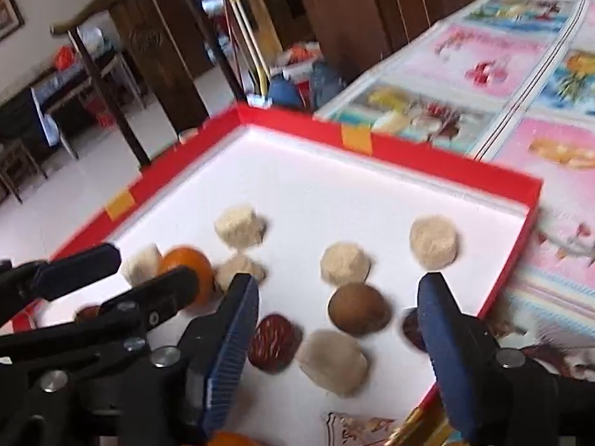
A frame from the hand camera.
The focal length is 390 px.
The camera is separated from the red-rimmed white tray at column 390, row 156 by 234 mm.
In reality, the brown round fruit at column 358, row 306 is 26 mm wide.
